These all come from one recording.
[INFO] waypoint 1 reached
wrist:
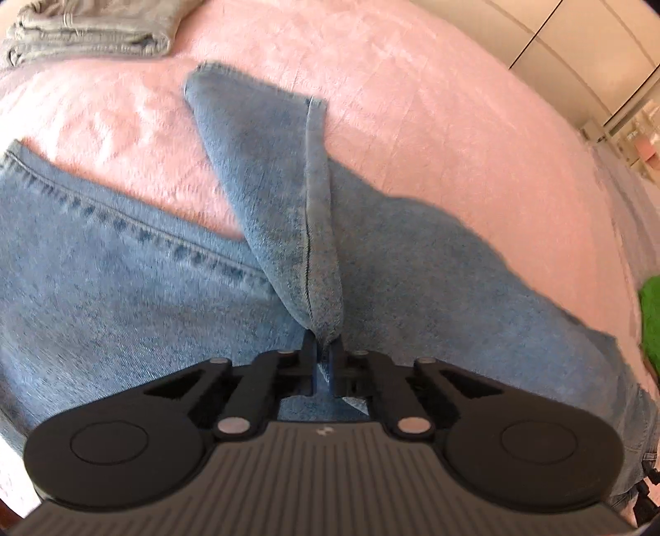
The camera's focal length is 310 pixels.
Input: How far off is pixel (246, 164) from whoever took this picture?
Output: The depth is 205 mm.
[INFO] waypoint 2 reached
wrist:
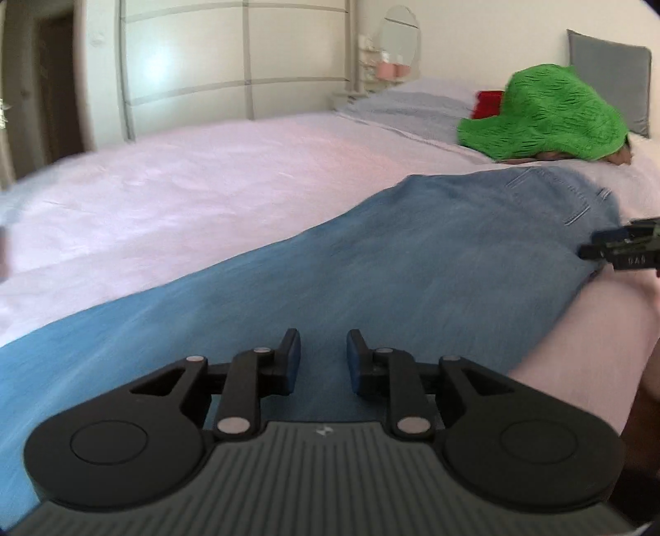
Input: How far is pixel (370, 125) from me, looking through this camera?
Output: About 1015 mm.
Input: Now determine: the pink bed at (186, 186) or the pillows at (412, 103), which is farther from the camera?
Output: The farther one is the pillows.
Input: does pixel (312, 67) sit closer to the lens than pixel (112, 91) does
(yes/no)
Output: No
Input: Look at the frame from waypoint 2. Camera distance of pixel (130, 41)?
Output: Close to 1290 mm.
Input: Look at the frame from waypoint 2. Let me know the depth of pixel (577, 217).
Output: It's roughly 311 mm from the lens.
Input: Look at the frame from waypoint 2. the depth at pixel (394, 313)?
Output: About 173 mm.
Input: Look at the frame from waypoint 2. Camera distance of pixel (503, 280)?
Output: Roughly 202 mm from the viewpoint.
